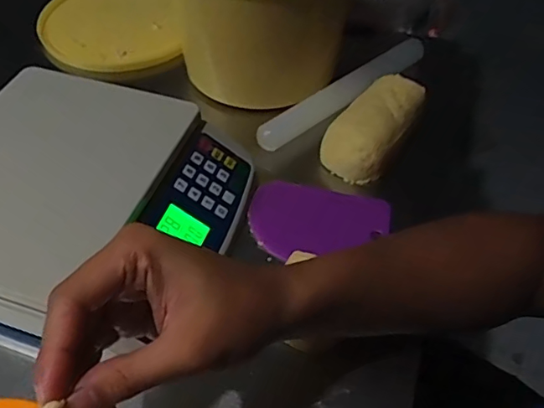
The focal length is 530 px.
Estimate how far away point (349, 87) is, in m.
0.514
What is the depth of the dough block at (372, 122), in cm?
48.0
